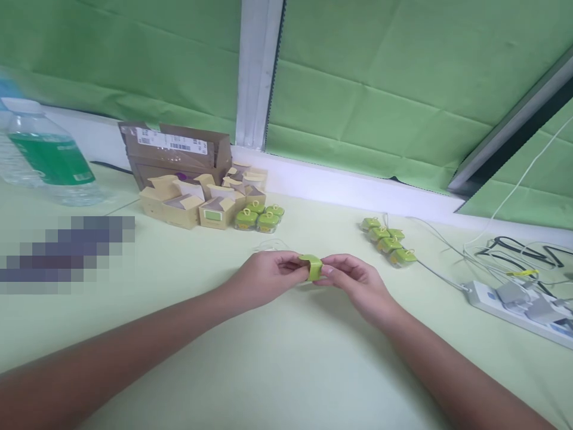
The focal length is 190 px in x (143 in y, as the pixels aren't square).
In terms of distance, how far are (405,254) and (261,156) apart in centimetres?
57.2

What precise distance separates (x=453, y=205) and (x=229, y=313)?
818 millimetres

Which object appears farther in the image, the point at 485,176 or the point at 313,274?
the point at 485,176

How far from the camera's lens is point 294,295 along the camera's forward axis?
0.324 m

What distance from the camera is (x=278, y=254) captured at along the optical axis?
0.274 metres

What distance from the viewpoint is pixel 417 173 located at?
635 millimetres

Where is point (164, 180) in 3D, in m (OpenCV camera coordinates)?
(-0.230, -0.090, 0.415)

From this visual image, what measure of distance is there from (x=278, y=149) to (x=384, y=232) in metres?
0.478

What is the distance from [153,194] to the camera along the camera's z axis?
0.422 metres

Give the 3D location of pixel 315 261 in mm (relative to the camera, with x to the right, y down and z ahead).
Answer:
(44, 90, 276)

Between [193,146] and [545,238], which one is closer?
[193,146]

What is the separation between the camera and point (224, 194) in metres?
0.435

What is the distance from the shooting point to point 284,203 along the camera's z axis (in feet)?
1.991

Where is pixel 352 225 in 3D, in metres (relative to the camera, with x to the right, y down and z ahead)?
(0.204, 0.041, 0.560)

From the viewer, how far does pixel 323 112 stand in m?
0.539

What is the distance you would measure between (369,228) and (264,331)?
38.8cm

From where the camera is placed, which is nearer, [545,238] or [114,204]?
[114,204]

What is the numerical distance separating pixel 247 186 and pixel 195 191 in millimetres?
126

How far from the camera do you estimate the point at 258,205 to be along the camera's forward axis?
48.7 cm

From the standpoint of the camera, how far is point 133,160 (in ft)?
1.549

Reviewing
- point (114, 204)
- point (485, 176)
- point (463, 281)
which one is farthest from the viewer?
point (485, 176)

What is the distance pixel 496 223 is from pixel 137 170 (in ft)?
3.820

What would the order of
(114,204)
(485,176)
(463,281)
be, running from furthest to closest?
(485,176) → (114,204) → (463,281)
